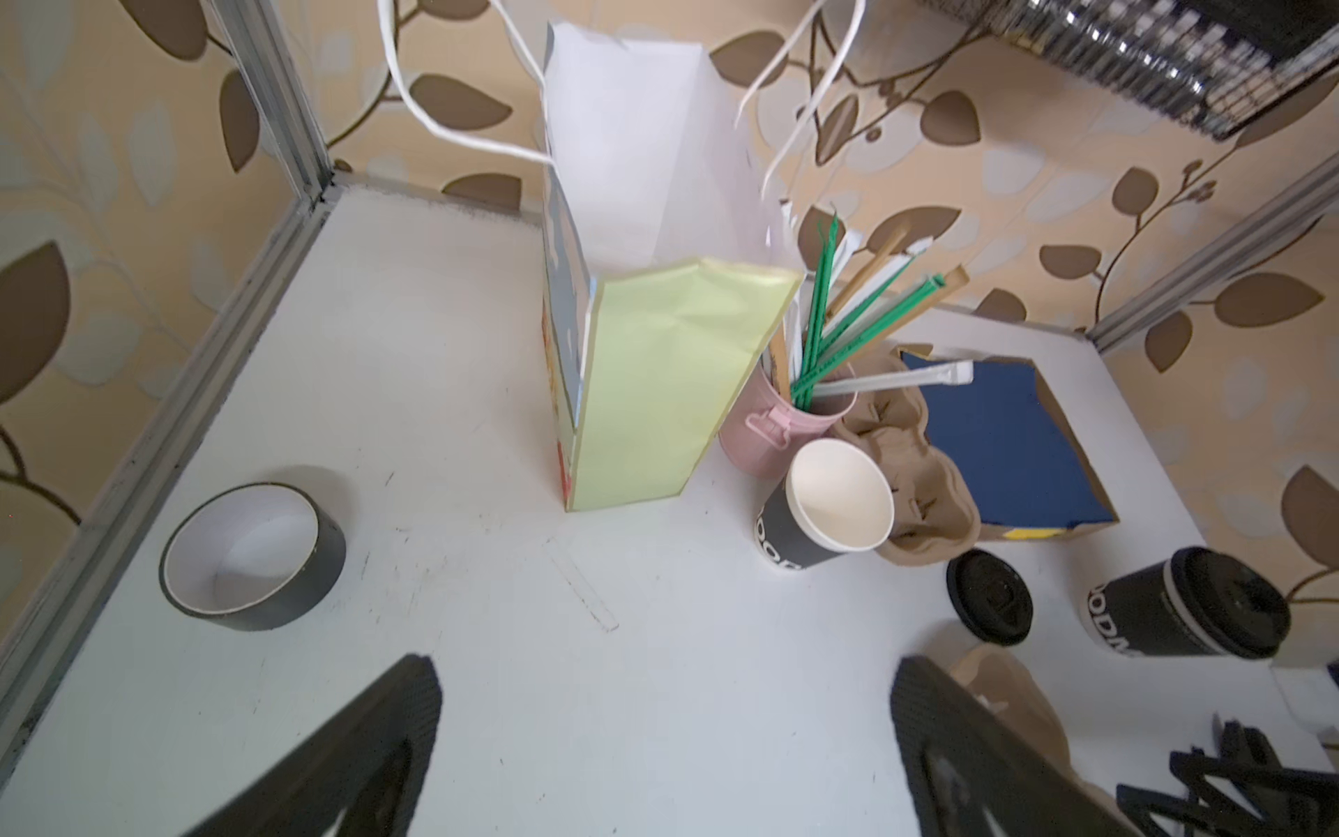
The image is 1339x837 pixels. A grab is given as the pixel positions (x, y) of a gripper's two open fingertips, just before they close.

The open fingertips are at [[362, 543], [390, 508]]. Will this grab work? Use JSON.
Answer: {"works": false, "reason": "misses"}

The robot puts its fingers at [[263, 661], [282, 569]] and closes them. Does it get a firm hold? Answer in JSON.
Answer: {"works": true}

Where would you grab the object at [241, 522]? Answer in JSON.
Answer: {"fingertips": [[296, 529], [327, 495]]}

